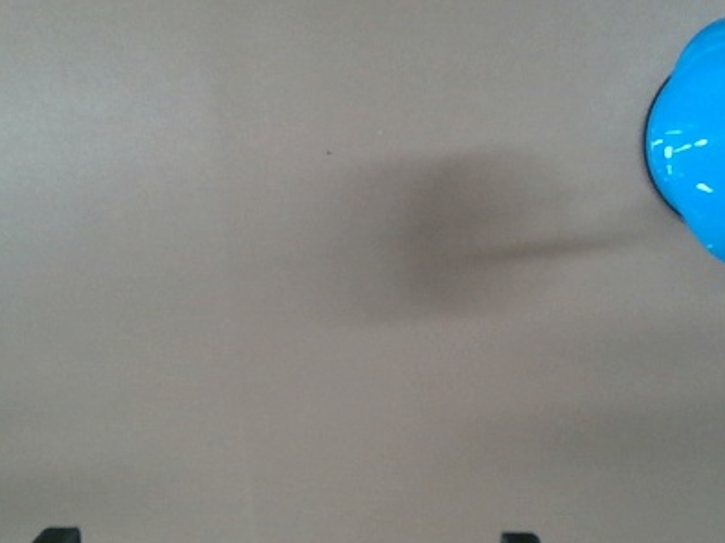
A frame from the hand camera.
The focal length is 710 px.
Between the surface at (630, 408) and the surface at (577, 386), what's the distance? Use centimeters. 4.7
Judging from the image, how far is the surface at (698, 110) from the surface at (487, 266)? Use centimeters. 25.3
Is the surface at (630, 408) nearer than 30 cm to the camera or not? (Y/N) N
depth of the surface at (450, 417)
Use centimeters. 57.0
